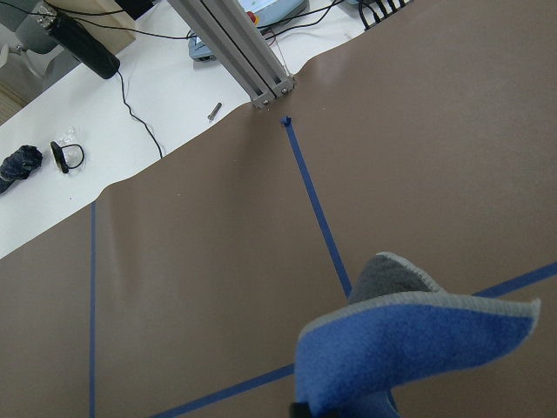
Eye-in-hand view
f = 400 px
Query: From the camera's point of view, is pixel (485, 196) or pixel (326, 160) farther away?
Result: pixel (326, 160)
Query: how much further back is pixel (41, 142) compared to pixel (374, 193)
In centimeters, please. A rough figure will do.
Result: 69 cm
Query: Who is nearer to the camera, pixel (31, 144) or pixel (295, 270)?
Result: pixel (295, 270)
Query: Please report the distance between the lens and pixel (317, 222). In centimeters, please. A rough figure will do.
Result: 50 cm
